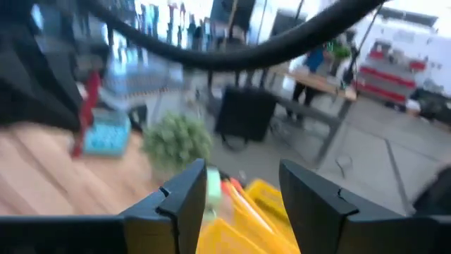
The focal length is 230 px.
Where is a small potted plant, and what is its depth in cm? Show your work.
Pixel: (177, 143)
Edge pixels: (148, 157), (205, 128)
Apparent size = sqrt((205 - 148)**2 + (157 - 128)**2) = 64 px
Physical size ~ 12.5 cm
Distance = focal length * physical size / apparent size = 230 * 12.5 / 64 = 44.9 cm
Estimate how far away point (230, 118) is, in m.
2.431
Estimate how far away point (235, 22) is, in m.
2.923
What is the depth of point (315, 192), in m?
0.074
